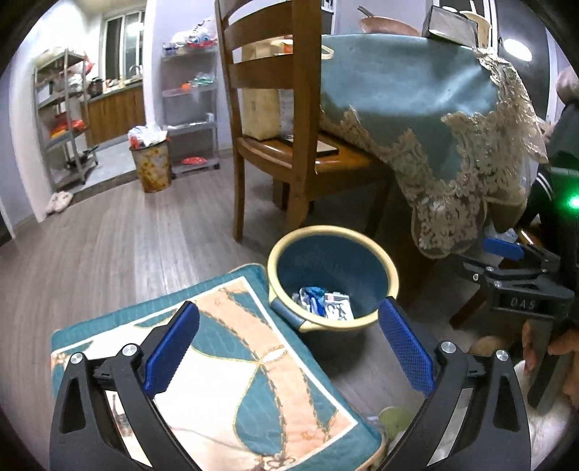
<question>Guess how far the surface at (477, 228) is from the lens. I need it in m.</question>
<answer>0.352 meters.</answer>
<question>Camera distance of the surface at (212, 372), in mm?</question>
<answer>279 millimeters.</answer>
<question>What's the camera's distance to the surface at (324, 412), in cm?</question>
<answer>24.0 centimeters.</answer>
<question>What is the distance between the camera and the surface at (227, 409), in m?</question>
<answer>0.237 meters.</answer>
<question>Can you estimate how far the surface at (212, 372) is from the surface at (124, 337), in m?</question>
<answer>0.181 meters.</answer>
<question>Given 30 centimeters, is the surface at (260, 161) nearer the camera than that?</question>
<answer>Nope.</answer>
